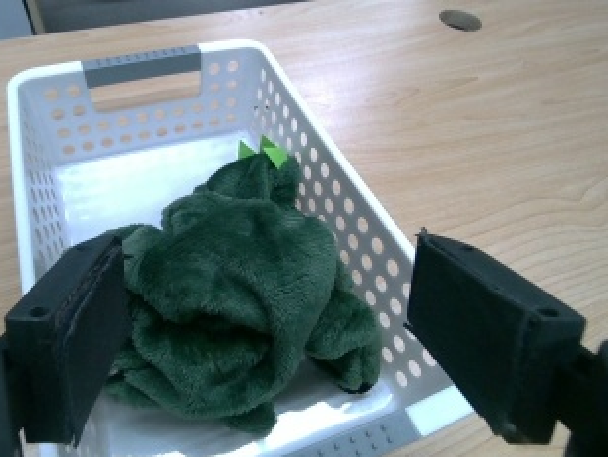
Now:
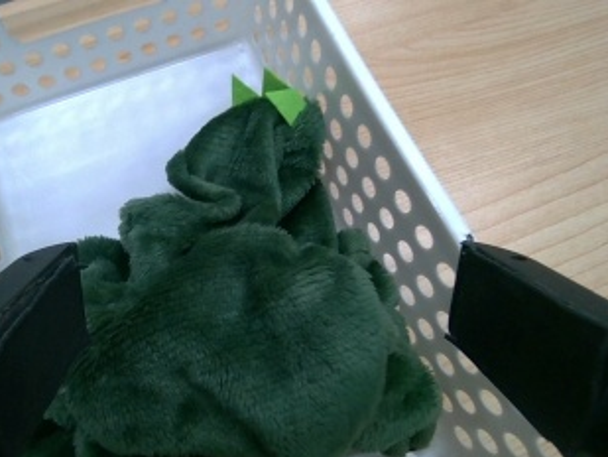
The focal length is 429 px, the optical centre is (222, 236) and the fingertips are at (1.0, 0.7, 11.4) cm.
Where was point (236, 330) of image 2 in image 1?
[249, 240]
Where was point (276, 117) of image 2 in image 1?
[268, 163]
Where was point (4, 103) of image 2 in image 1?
[74, 154]
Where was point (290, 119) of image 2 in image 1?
[277, 165]
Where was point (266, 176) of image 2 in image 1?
[262, 194]
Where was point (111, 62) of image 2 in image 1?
[152, 134]
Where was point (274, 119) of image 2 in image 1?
[267, 164]
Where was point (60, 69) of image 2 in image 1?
[118, 135]
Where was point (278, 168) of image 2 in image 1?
[270, 194]
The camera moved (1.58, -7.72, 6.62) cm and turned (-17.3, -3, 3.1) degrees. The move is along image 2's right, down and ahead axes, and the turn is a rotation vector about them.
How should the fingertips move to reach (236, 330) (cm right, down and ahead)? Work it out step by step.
Match in image 1: (249, 240)
Lens distortion: small
Without the rotation = (249, 240) rotated by (17.3, 3, -3.1) degrees = (270, 104)
Disparity in y = 104 - 330 = -226 px
Pixels from centre = 104 - 236 = -132 px
Depth = (focal length * move down - pixels from centre * move ahead) / disparity = (429 * (-7.72) - (-132) * 6.62) / (-226) = (-3311.88 - (-873.84)) / (-226) = -2438.04 / (-226) = 10.8 cm
Right of the camera = (x - centre x) * depth / focal length = (236 - 222) * 10.8 / 429 = 0.4 cm
Down from the camera = (y - centre y) * depth / focal length = (330 - 236) * 10.8 / 429 = 2.4 cm
From the fingertips = (right, down, depth) - fingertips = (0.4, 2.4, 10.8) - (1.0, 0.7, 11.4) = (-0.6, 1.7, -0.6) cm
If I closed now, would that point be between the fingertips? maybe
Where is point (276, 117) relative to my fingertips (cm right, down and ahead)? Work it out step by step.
Match in image 1: (268, 163)
Lens distortion: small
Without the rotation = (268, 163) rotated by (17.3, 3, -3.1) degrees = (289, 13)
Disparity in y = 13 - 117 = -104 px
Pixels from centre = 13 - 236 = -223 px
Depth = (focal length * move down - pixels from centre * move ahead) / disparity = (429 * (-7.72) - (-223) * 6.62) / (-104) = (-3311.88 - (-1476.26)) / (-104) = -1835.62 / (-104) = 17.7 cm
Right of the camera = (x - centre x) * depth / focal length = (276 - 222) * 17.7 / 429 = 2.2 cm
Down from the camera = (y - centre y) * depth / focal length = (117 - 236) * 17.7 / 429 = -4.9 cm
From the fingertips = (right, down, depth) - fingertips = (2.2, -4.9, 17.7) - (1.0, 0.7, 11.4) = (1.2, -5.6, 6.3) cm
If I closed now, would that point be between the fingertips? no
